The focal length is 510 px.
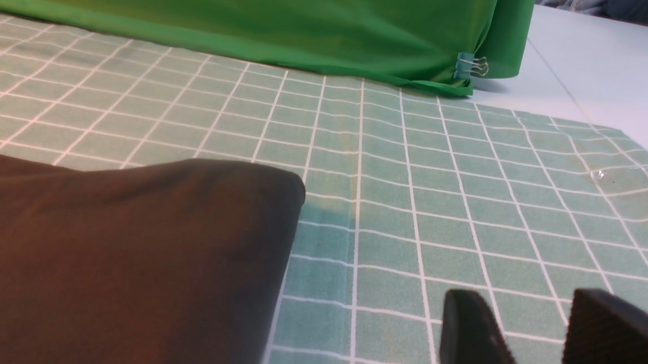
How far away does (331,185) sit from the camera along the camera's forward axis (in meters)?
0.420

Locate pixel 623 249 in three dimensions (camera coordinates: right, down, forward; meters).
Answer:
(0.237, 0.054, 0.394)

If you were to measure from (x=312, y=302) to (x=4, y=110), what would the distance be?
1.102 feet

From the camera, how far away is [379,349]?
0.932 feet

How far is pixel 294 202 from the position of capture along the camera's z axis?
0.344 metres

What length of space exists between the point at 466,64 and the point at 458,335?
0.601 meters

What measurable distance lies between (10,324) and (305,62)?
1.549 feet

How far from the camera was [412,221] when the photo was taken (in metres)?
0.390

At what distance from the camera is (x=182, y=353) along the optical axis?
9.06 inches

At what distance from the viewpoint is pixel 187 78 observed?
563 millimetres

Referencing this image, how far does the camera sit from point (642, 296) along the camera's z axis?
0.349 meters

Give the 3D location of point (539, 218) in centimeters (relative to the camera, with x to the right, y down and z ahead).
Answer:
(17.9, 3.0, 41.7)

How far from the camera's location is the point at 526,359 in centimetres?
29.0

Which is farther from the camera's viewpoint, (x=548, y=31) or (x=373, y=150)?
(x=548, y=31)

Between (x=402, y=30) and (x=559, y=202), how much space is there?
1.015ft

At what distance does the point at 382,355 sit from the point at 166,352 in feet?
0.383

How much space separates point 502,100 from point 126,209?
0.474 metres

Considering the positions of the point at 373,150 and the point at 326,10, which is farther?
the point at 326,10

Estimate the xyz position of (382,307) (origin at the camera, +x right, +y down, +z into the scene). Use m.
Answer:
(0.036, 0.078, 0.311)

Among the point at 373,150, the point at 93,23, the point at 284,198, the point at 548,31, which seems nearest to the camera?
the point at 284,198

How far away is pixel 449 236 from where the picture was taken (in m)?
0.380

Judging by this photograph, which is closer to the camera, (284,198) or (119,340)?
(119,340)

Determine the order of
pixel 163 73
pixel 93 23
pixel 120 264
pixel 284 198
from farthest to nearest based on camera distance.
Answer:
pixel 93 23
pixel 163 73
pixel 284 198
pixel 120 264
